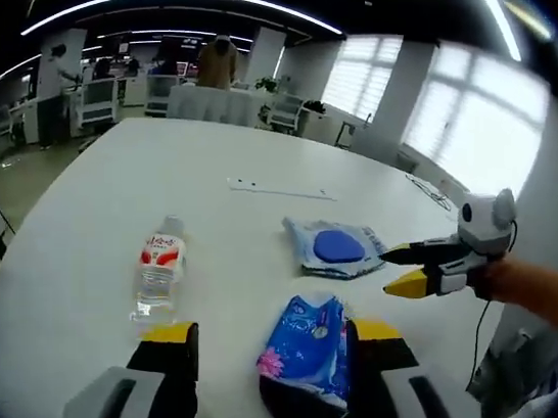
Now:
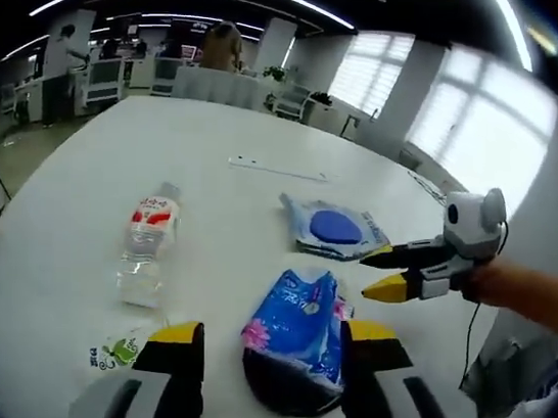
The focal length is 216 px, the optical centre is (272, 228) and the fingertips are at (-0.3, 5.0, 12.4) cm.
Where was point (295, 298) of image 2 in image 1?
[304, 324]
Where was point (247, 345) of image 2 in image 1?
[263, 374]
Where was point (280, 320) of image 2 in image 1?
[291, 346]
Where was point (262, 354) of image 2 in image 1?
[277, 381]
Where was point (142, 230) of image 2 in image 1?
[152, 271]
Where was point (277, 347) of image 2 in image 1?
[290, 374]
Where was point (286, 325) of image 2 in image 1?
[297, 351]
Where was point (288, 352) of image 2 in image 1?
[300, 377]
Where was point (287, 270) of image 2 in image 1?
[295, 296]
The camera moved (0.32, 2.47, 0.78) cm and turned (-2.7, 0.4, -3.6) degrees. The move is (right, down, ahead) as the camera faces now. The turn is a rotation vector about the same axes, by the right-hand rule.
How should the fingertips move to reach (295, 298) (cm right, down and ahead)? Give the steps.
Match in image 1: (304, 324)
Lens distortion: too large to triangulate
Depth ≈ 22.4 cm
Right of the camera ≈ 2.5 cm
Down from the camera ≈ 7.6 cm
From the fingertips = (right, down, depth) − fingertips = (2.5, 7.6, 22.4) − (-0.3, 5.0, 12.4) = (2.8, 2.6, 10.0) cm
Is that point where the fingertips would close? no
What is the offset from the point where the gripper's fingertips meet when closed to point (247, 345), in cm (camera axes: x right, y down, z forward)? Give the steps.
Match in image 1: (263, 374)
Lens distortion: too large to triangulate
Depth ≈ 15.3 cm
Right of the camera ≈ -2.0 cm
Down from the camera ≈ 9.3 cm
From the fingertips = (right, down, depth) − fingertips = (-2.0, 9.3, 15.3) − (-0.3, 5.0, 12.4) = (-1.7, 4.3, 2.9) cm
Is that point where the fingertips would close? no
